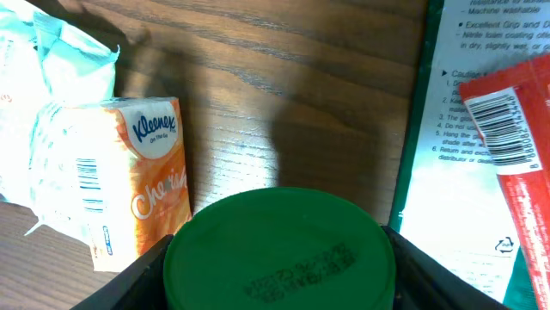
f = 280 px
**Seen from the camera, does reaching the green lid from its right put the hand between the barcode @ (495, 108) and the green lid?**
Yes

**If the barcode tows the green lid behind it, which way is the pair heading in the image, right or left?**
Right

